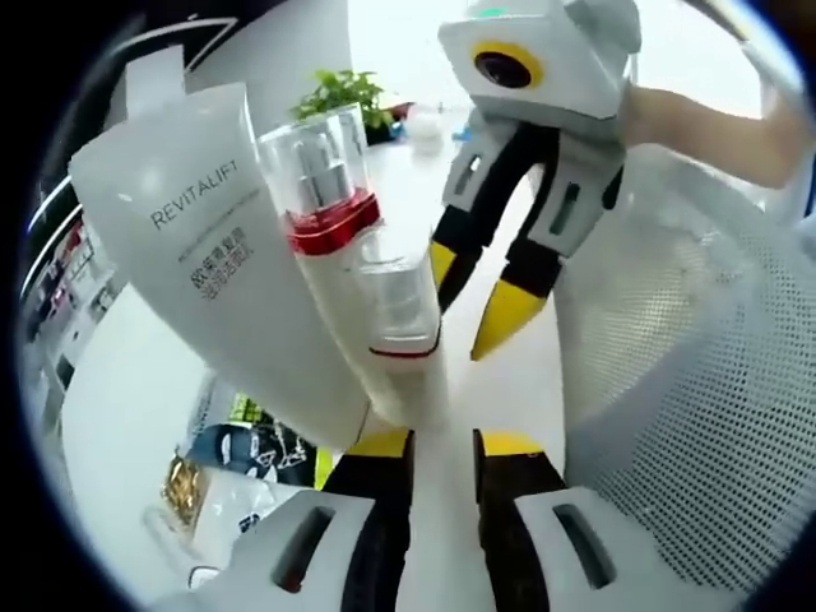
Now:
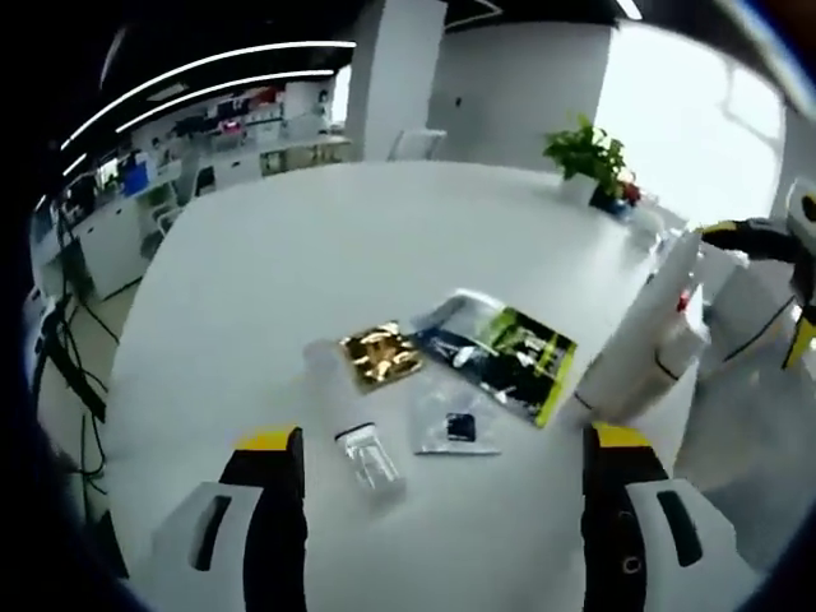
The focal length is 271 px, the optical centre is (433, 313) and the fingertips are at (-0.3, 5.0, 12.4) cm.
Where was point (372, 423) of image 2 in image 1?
[201, 566]
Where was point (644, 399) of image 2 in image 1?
[416, 388]
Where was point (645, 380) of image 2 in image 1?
[386, 374]
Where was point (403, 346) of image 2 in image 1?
[190, 467]
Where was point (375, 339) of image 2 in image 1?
[176, 474]
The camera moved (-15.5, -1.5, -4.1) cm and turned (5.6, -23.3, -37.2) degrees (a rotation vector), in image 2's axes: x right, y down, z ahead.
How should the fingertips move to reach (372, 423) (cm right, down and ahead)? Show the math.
Match in image 1: (201, 566)
Lens distortion: too large to triangulate
Depth by eye ≈ 15.7 cm
Right of the camera ≈ -3.8 cm
Down from the camera ≈ 6.9 cm
Offset = (right, down, depth) − fingertips = (-3.8, 6.9, 15.7) − (-0.3, 5.0, 12.4) = (-3.5, 1.9, 3.3) cm
Is that point where the fingertips would close? no
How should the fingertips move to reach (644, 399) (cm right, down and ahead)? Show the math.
Match in image 1: (416, 388)
Lens distortion: too large to triangulate
Depth by eye ≈ 15.9 cm
Right of the camera ≈ 16.8 cm
Down from the camera ≈ 6.9 cm
Offset = (right, down, depth) − fingertips = (16.8, 6.9, 15.9) − (-0.3, 5.0, 12.4) = (17.1, 1.9, 3.5) cm
Is that point where the fingertips would close? no
